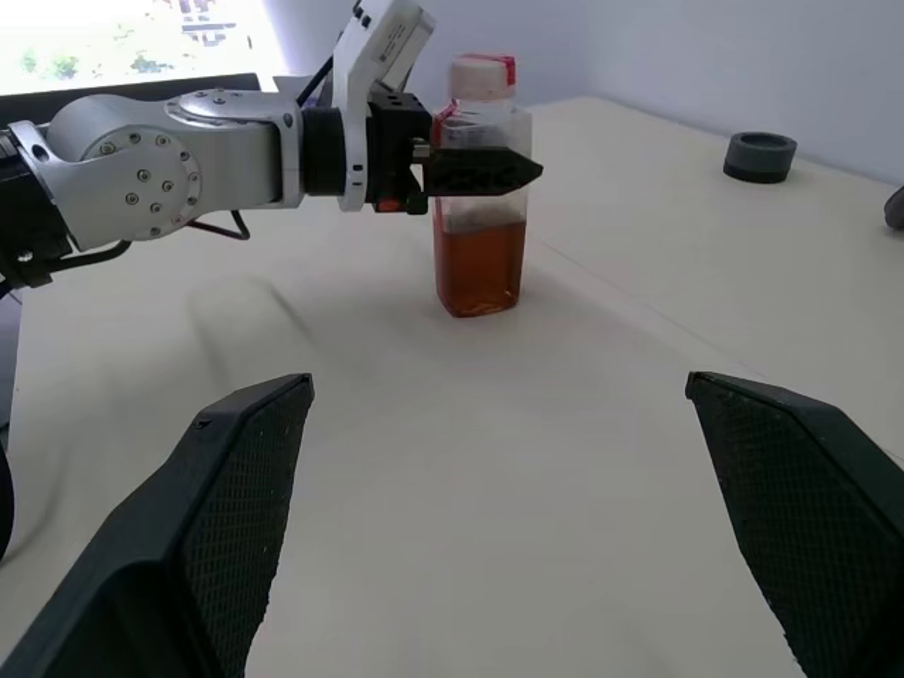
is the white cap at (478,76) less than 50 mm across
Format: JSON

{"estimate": true}

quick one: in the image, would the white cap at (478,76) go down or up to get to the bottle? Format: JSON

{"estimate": "down"}

